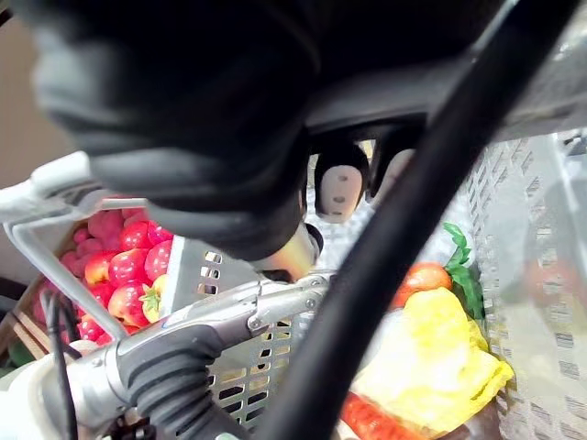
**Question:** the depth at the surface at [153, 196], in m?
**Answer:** 0.061

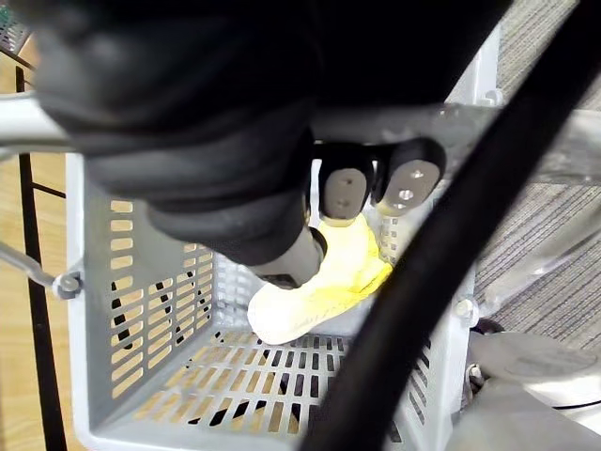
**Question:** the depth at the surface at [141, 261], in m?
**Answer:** 0.259

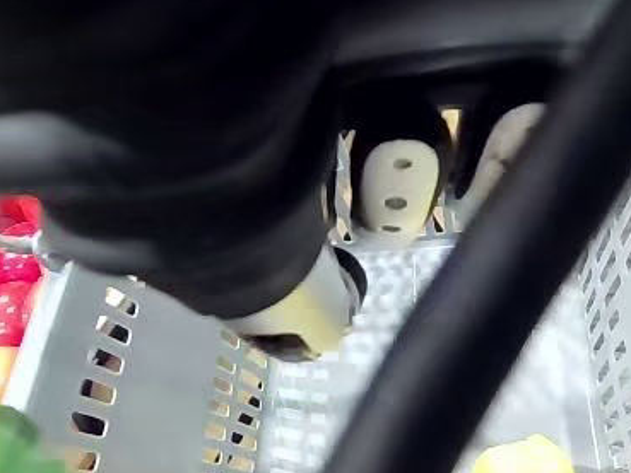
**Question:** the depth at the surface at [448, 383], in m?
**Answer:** 0.048

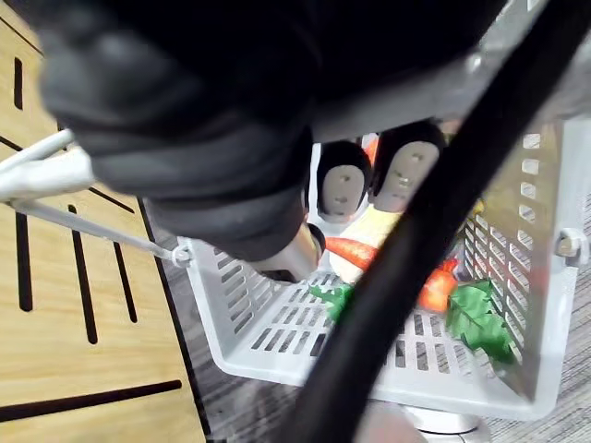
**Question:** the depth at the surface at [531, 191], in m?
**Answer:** 0.194

